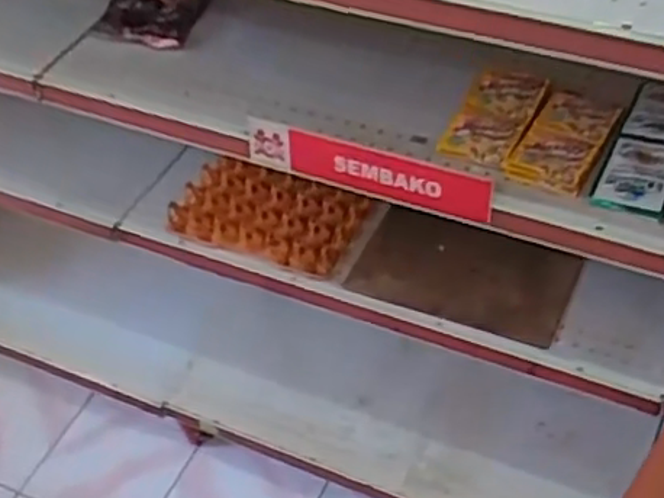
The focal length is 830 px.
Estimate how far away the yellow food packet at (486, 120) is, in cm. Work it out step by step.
Opposite edges: (519, 72), (466, 164)
Actual span ≈ 12.8 cm
Span in the image = √((519 − 466)² + (164 − 72)²) = 106 px
Distance = focal length × actual span ÷ span in the image = 830 × 12.8 ÷ 106 = 100.2 cm
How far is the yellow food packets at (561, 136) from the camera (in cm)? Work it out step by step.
Opposite edges: (584, 95), (538, 188)
Actual span ≈ 12.3 cm
Span in the image = √((584 − 538)² + (188 − 95)²) = 104 px
Distance = focal length × actual span ÷ span in the image = 830 × 12.3 ÷ 104 = 98.2 cm
